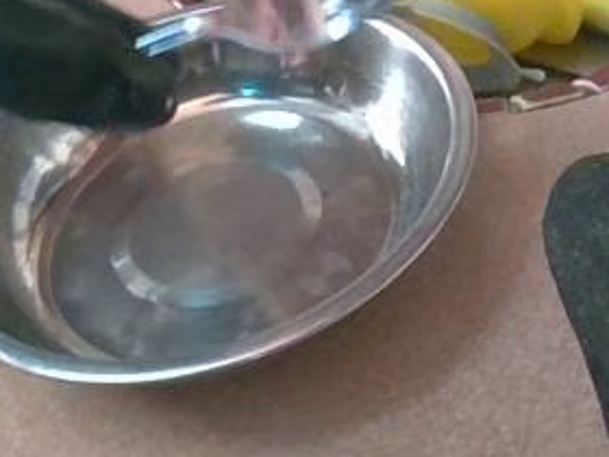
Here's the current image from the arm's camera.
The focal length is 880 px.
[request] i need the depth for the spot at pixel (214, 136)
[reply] ~27.0 centimeters
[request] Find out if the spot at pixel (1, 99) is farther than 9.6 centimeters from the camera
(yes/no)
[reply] Yes
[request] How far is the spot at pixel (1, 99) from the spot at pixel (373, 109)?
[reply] ~10.3 centimeters
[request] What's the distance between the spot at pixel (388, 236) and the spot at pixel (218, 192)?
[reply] ~5.5 centimeters
